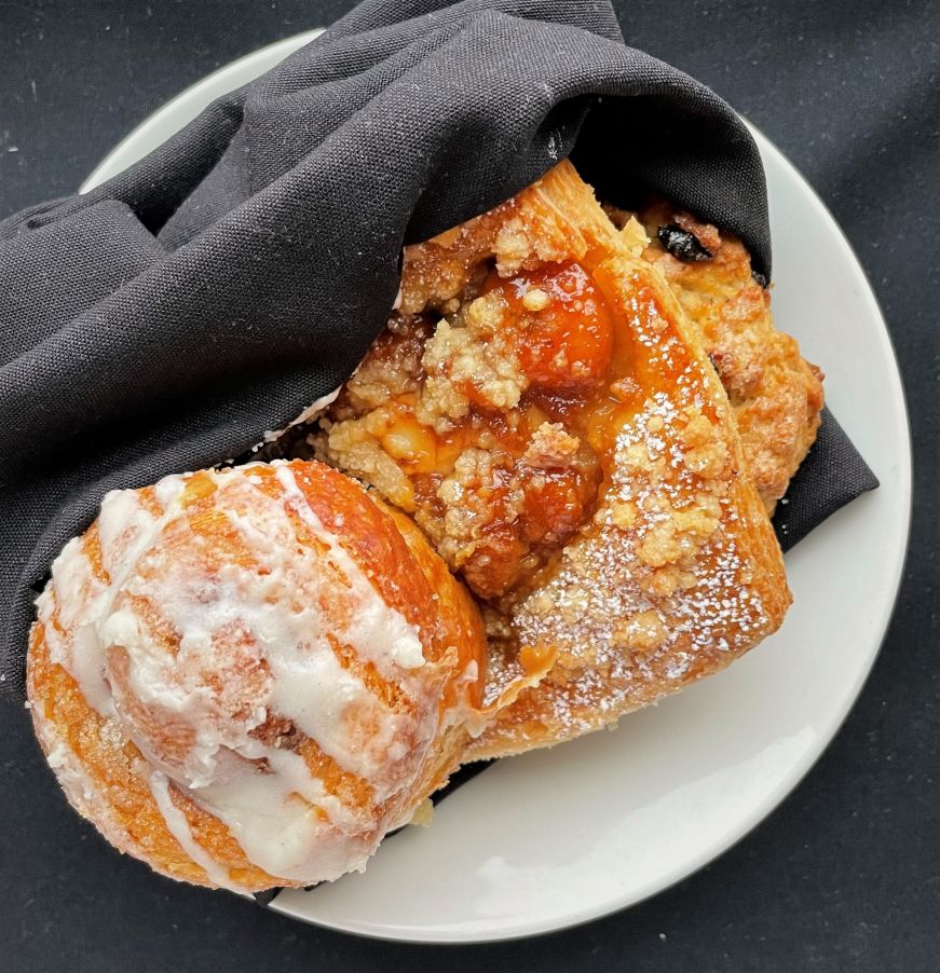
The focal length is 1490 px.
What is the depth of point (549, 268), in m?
0.31
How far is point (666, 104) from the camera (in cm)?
32.8
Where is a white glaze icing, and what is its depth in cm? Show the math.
Position in the image: (271, 665)
Edge pixels: (106, 499), (381, 836)
Span in pixels = √((381 − 106)² + (836 − 499)²) = 435 px
Real span ≈ 8.4 cm
Depth = focal length × real span / span in pixels = 1490 × 8.4 / 435 = 28.8 cm
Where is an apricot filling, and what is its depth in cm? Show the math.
Position in the image: (492, 419)
Edge pixels: (431, 538), (573, 260)
Span in pixels = √((573 − 431)² + (538 − 260)²) = 312 px
Real span ≈ 6.6 cm
Depth = focal length × real span / span in pixels = 1490 × 6.6 / 312 = 31.5 cm
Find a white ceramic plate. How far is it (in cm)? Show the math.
Position in the image: (691, 737)
Edge pixels: (535, 931), (840, 232)
Span in pixels = √((840 − 535)² + (931 − 232)²) = 763 px
Real span ≈ 19.0 cm
Depth = focal length × real span / span in pixels = 1490 × 19.0 / 763 = 37.1 cm
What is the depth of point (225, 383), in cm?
32.2
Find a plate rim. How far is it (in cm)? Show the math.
Position in the image: (895, 572)
Edge pixels: (280, 41), (772, 811)
Span in pixels = √((772 − 280)² + (811 − 41)²) = 914 px
Real span ≈ 22.6 cm
Depth = focal length × real span / span in pixels = 1490 × 22.6 / 914 = 36.8 cm
